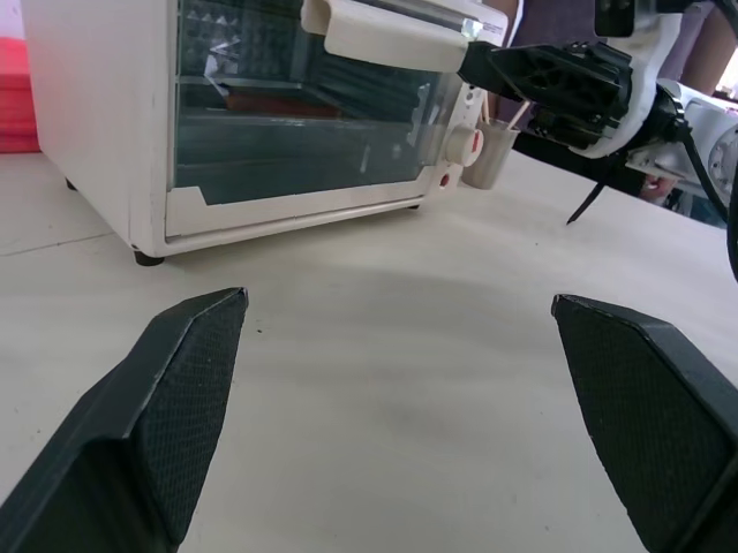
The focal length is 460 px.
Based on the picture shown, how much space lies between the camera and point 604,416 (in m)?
0.081

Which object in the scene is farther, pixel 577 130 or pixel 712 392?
pixel 577 130

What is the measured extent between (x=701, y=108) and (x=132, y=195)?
1.123 ft

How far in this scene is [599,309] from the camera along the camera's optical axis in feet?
0.287

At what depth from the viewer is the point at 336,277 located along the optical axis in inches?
13.29

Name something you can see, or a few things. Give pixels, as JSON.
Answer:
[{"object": "sausage tray", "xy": [278, 103]}]

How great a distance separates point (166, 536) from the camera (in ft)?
0.216

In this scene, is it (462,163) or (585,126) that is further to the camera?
(462,163)

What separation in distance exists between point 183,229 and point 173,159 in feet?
0.138

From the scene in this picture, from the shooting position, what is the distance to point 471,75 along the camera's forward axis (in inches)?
11.83

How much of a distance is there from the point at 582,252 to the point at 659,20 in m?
0.261

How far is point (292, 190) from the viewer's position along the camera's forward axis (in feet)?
1.056

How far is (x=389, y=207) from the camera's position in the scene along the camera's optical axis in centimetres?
40.4

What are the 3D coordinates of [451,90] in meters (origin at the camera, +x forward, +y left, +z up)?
(0.384, -0.070, 0.160)

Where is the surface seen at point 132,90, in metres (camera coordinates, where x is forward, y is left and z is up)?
(0.230, 0.121, 0.096)

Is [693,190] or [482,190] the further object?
[482,190]

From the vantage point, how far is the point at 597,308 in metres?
0.089

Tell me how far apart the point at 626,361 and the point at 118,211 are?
0.927 ft
